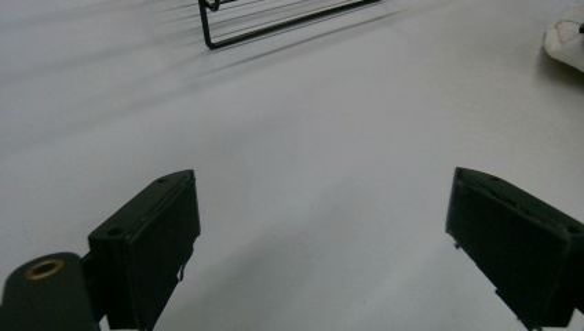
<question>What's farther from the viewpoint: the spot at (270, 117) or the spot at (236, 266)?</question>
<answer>spot at (270, 117)</answer>
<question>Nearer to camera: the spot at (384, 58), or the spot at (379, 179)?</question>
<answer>spot at (379, 179)</answer>
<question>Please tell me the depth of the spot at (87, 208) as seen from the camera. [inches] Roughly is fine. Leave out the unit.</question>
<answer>6</answer>
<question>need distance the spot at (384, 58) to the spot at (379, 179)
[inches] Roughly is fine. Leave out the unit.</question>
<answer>5</answer>
